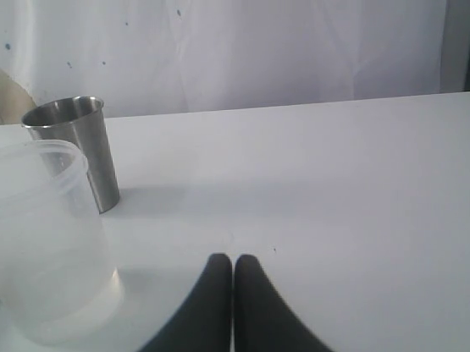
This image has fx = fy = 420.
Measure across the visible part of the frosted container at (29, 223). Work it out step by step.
Actual size ≈ 14.7 cm
Edges: (9, 146), (62, 340)
Size in pixels = √((62 − 9)² + (340 − 146)²) = 201 px
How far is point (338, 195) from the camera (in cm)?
45.0
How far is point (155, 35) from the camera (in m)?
0.715
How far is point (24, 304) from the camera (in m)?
0.280
